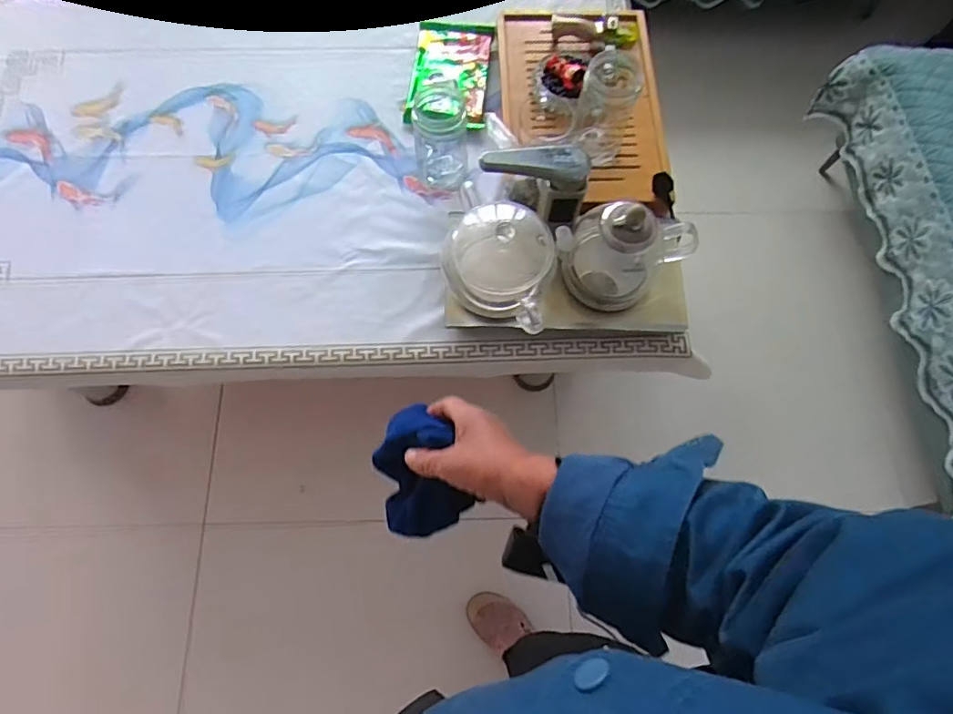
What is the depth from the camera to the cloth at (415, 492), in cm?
50.4
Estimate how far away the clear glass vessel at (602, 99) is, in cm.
89.6
